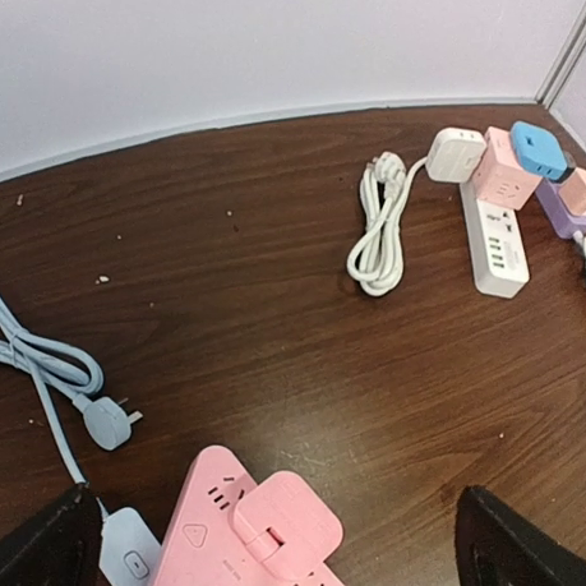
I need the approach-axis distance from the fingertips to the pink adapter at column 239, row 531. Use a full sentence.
Projected onto the approach axis, the distance from the fingertips to the pink adapter at column 239, row 531 comes to 0.093 meters.
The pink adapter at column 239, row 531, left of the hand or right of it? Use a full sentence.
Compared with the jaws, the pink adapter at column 239, row 531 is off to the left.
